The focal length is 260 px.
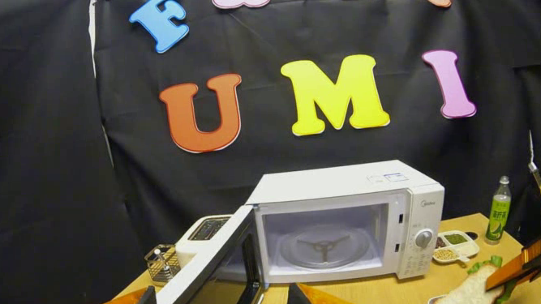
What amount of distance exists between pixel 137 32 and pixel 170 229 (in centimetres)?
92.2

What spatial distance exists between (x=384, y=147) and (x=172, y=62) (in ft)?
2.732

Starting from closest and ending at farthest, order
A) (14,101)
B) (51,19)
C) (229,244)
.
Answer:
(229,244) → (14,101) → (51,19)

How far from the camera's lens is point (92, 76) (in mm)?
796

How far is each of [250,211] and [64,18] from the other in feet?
3.605

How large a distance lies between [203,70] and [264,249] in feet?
2.320

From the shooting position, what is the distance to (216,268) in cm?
31.5

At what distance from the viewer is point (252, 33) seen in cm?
85.5

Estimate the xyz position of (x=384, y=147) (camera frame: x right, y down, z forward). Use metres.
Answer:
(0.399, -0.028, 0.849)

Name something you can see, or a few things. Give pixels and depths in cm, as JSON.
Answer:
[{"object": "open microwave", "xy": [346, 220], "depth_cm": 66.9}]

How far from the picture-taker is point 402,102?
32.83 inches

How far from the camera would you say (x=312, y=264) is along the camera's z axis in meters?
0.544

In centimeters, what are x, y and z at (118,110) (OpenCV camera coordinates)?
(-56.8, -19.5, 85.4)

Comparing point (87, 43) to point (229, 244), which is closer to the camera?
point (229, 244)

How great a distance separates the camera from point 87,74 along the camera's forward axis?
773 mm

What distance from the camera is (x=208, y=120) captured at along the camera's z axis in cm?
87.5

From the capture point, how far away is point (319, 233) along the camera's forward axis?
0.667 m

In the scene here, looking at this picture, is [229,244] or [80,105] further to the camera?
[80,105]
